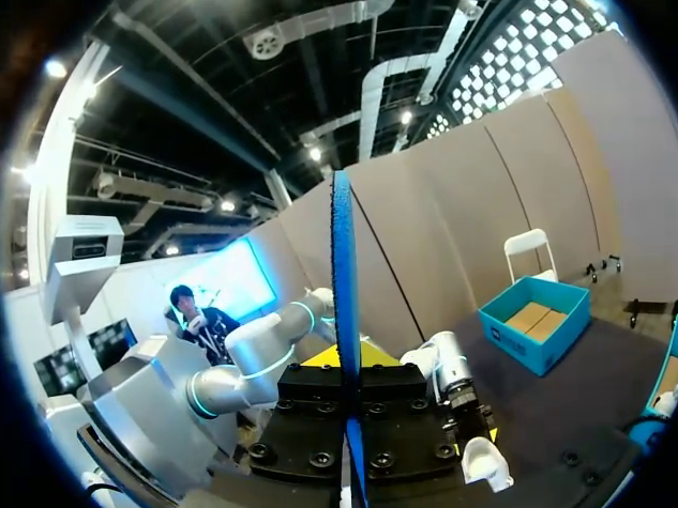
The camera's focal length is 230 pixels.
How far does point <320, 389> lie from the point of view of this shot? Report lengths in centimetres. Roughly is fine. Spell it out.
eight centimetres
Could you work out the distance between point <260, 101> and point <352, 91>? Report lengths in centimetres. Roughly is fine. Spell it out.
two hundred eleven centimetres
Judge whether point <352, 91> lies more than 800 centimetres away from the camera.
no
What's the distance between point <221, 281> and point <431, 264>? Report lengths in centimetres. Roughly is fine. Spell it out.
one hundred ninety centimetres
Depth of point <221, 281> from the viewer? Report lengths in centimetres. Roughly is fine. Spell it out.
one hundred ninety centimetres
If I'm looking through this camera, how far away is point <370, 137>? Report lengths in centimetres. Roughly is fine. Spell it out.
five hundred sixty-five centimetres
